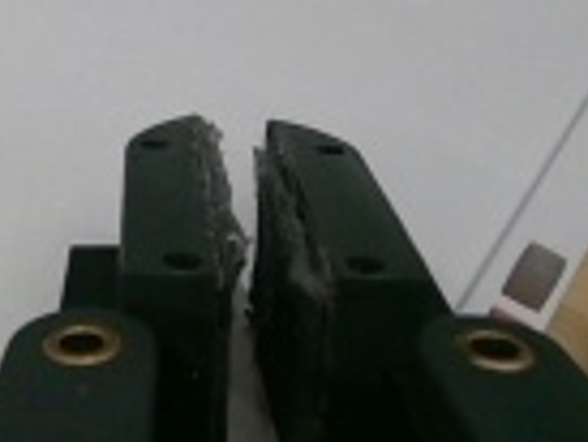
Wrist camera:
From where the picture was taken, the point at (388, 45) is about 0.143 m away.
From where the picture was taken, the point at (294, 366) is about 0.087 m away.
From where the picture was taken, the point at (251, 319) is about 0.102 m away.
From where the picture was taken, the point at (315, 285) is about 0.081 m away.
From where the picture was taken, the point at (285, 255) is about 0.092 m away.
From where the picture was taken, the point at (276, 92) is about 0.129 m away.
